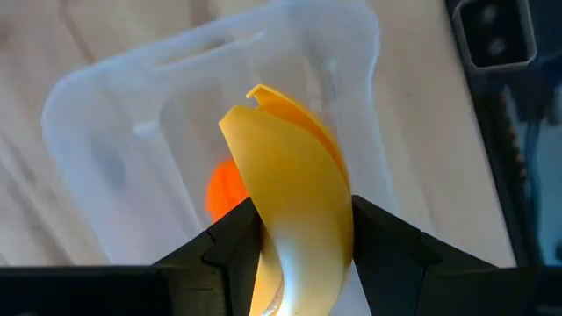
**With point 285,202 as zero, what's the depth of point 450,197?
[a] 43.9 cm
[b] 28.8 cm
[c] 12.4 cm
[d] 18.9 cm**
c

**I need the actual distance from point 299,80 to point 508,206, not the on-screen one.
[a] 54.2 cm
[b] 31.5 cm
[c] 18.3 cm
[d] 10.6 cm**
c

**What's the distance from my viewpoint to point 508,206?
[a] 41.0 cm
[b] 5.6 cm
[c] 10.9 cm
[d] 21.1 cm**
d

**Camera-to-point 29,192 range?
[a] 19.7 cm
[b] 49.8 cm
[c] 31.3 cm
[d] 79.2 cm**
a

